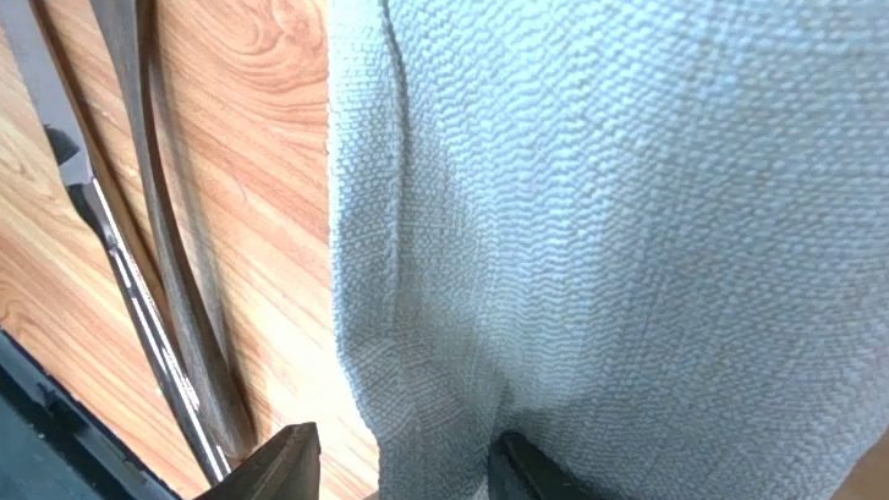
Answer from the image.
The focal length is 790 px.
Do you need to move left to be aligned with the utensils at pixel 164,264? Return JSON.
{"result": true}
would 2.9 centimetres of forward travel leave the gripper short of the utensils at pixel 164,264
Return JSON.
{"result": true}
